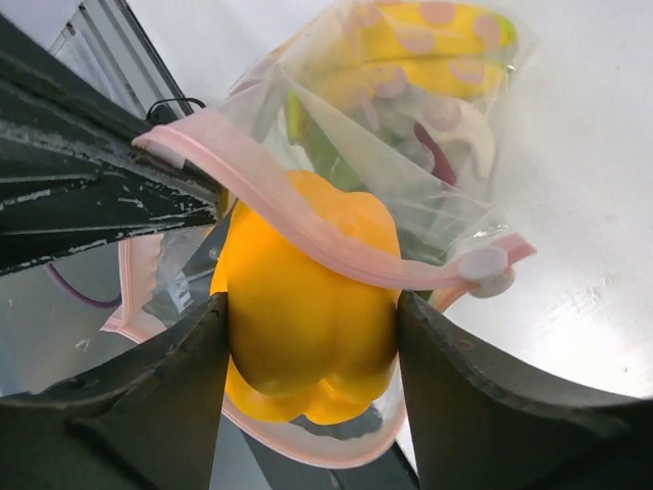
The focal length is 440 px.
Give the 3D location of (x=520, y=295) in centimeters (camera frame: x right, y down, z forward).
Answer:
(14.3, 3.7, 32.9)

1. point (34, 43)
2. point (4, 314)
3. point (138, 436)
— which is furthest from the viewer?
point (4, 314)

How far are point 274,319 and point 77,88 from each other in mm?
79

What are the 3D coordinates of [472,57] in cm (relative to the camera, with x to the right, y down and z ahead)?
(10.1, -13.1, 30.8)

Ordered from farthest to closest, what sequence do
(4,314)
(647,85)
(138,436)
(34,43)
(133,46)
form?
(4,314) > (133,46) > (647,85) > (34,43) > (138,436)

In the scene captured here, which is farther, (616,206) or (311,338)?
(616,206)

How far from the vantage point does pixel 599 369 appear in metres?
0.306

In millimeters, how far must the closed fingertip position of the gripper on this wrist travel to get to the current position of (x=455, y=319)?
229

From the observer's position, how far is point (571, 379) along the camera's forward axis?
313 mm

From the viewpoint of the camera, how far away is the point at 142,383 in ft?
0.241

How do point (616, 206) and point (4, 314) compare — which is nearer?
point (616, 206)

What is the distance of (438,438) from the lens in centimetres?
9.6

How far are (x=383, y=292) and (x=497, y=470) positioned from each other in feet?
0.234

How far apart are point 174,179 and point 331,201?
47 millimetres

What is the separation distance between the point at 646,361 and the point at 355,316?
0.271 m

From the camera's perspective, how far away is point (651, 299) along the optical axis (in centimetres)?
29.5

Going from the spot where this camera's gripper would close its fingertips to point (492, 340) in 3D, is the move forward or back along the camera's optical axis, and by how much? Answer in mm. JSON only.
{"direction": "forward", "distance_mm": 187}

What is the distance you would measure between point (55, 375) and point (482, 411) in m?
0.629

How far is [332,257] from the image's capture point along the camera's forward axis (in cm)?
11.9

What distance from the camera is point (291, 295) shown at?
12.5cm

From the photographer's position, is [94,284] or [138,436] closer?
[138,436]

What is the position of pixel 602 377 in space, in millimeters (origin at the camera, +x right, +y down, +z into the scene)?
(190, 91, 305)

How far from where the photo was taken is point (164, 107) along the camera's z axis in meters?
0.488

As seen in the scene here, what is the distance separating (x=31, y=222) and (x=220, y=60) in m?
0.397

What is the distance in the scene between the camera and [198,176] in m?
0.123

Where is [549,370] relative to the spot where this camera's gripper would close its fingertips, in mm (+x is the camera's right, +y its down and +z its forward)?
(167, 73, 170)

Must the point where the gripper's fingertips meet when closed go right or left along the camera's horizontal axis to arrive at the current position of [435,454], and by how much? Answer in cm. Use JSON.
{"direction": "right", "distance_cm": 3.1}
